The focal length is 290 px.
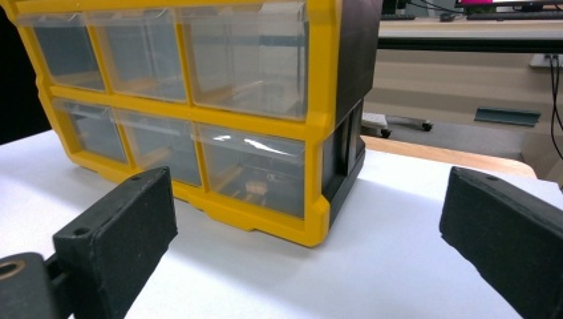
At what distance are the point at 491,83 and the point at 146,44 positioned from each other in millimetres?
1350

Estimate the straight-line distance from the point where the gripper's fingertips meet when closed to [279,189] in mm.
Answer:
153

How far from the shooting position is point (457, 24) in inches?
44.04

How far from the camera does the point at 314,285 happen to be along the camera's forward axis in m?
0.23

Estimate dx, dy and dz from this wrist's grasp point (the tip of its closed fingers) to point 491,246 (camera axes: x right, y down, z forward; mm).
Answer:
(48, 17, -36)

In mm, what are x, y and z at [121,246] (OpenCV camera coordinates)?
(-38, 21, 69)

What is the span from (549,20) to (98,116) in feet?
5.01

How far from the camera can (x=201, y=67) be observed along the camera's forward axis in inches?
9.55

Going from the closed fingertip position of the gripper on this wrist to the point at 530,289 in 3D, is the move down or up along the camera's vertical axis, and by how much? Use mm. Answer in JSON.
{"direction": "down", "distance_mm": 24}

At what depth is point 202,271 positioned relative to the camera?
0.808ft

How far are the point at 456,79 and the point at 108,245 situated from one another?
1445 millimetres

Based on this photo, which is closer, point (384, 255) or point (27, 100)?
point (384, 255)

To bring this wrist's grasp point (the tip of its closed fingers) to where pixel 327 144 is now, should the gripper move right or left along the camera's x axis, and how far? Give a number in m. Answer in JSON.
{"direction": "right", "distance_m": 0.028}

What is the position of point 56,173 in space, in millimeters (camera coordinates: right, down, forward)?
(-322, 20, 410)

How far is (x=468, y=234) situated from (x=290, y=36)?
0.16 meters

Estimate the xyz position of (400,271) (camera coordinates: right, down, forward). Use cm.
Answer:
(9.9, 9.3, 23.8)

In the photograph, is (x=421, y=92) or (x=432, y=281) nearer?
(x=432, y=281)

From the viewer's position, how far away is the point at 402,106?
1.38m

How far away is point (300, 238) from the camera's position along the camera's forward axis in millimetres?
255

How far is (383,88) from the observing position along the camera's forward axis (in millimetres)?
1389

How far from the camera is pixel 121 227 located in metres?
0.07

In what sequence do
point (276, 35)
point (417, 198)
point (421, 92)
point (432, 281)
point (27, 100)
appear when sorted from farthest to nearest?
point (421, 92) > point (27, 100) > point (417, 198) > point (432, 281) > point (276, 35)

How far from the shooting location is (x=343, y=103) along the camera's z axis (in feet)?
0.72

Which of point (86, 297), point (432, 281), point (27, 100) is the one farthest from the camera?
point (27, 100)

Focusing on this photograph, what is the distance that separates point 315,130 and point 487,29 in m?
1.22

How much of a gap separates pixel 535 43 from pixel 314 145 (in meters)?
0.98
